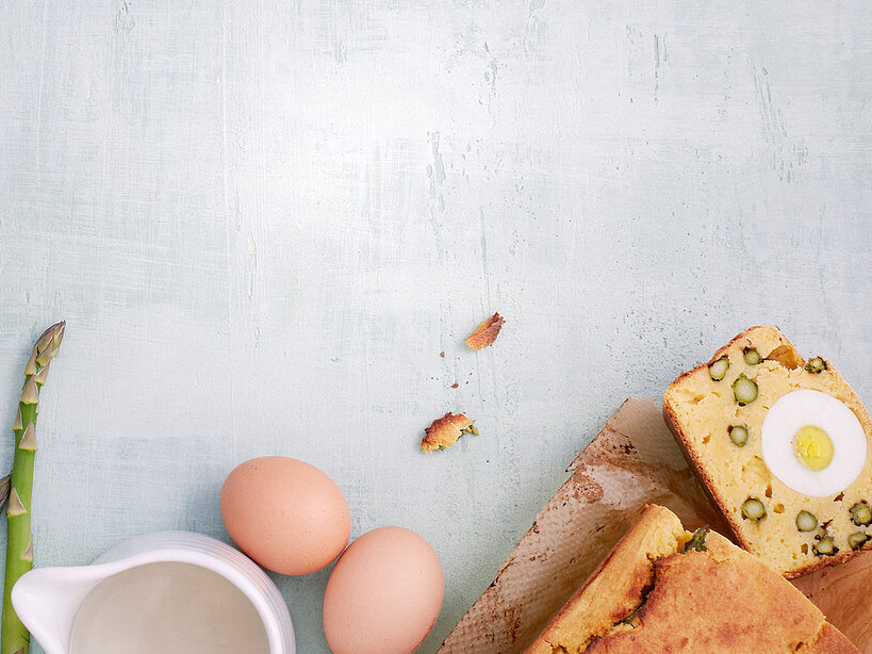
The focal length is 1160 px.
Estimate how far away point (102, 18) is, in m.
0.499
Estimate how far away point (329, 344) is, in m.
0.486
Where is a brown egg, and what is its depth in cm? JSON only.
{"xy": [382, 599], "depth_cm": 42.3}
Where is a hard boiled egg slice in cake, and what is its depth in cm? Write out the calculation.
Location: (812, 443)
Edge pixels: (774, 403), (852, 481)
Apparent size = √((852 − 774)² + (481 − 403)²) = 110 px
Actual size ≈ 4.2 cm
Depth = focal length × actual size / apparent size = 1160 × 4.2 / 110 = 44.3 cm
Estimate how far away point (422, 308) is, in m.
0.488
